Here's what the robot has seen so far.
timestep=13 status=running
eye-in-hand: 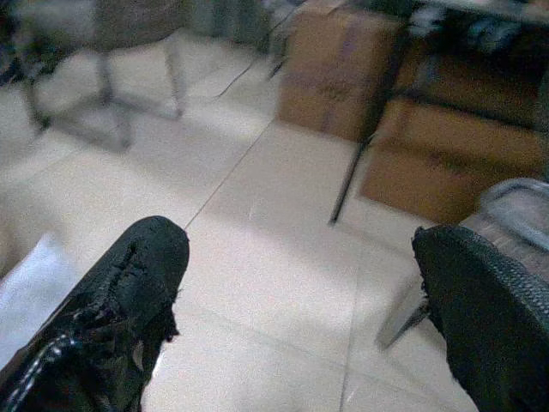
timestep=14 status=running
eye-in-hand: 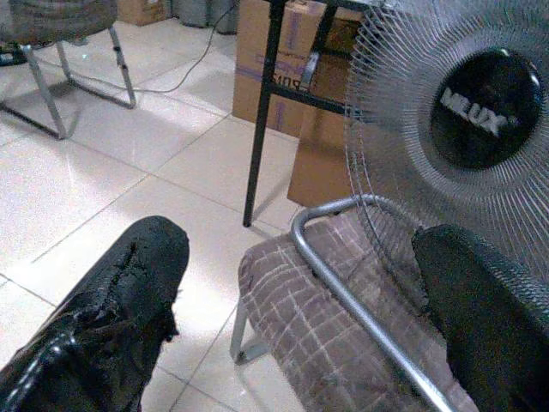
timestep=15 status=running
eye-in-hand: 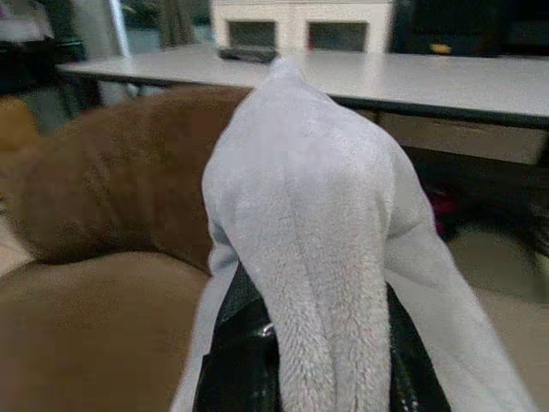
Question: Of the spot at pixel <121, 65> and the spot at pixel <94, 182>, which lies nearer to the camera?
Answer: the spot at pixel <94, 182>

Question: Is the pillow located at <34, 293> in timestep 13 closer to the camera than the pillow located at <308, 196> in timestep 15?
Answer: no

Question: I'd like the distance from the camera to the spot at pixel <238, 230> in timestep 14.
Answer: 43.3 in

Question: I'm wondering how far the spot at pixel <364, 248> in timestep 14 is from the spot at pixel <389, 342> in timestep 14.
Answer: 6.5 in

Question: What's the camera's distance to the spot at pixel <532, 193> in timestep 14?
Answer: 9.9 in

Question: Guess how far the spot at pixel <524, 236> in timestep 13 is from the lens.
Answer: 22.0 in

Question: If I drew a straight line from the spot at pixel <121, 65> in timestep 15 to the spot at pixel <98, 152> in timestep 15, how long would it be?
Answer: 17.7 in

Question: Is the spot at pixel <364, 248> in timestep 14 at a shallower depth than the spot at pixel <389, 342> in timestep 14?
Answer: no

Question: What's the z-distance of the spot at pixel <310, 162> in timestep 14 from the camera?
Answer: 43.2 in

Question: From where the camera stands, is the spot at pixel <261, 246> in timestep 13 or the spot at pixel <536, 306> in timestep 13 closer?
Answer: the spot at pixel <536, 306> in timestep 13

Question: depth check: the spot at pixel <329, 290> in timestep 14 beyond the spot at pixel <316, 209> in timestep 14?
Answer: no

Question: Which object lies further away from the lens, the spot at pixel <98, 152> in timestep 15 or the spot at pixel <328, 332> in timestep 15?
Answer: the spot at pixel <98, 152> in timestep 15

